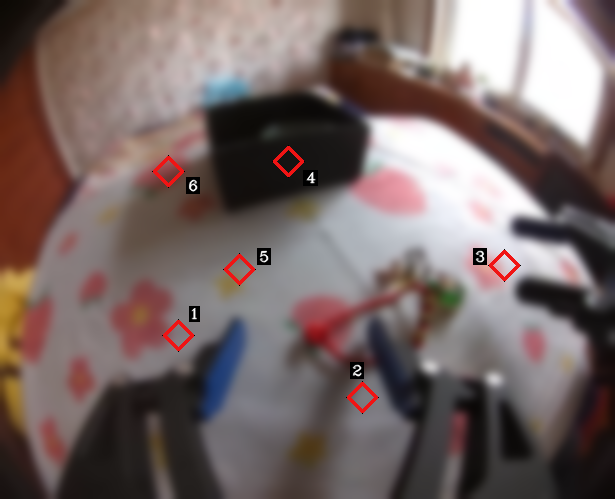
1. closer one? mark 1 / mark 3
Mark 1
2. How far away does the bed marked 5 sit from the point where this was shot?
0.149 m
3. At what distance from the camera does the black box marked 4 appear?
0.165 m
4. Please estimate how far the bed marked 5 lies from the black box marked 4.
0.087 m
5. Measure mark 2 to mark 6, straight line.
0.282 m
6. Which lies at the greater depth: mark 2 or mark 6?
Mark 6
